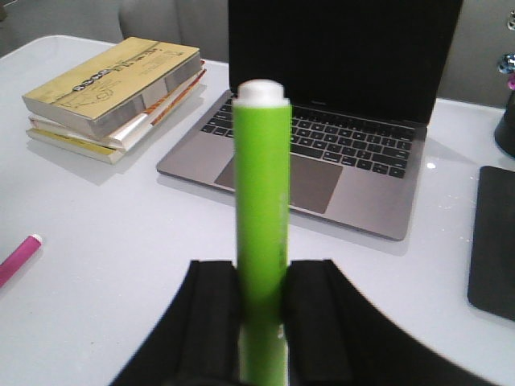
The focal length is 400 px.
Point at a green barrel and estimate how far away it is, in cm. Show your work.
Location: (261, 202)
Edge pixels: (236, 232), (287, 232)
Apparent size = 287 − 236 = 51 px
True size ≈ 1.4 cm
Depth = focal length × true size / apparent size = 400 × 1.4 / 51 = 11.0 cm
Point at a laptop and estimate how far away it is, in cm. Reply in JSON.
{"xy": [338, 121], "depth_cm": 55.2}
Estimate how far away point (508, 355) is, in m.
0.321
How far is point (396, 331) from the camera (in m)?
0.081
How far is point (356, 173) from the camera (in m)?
0.472
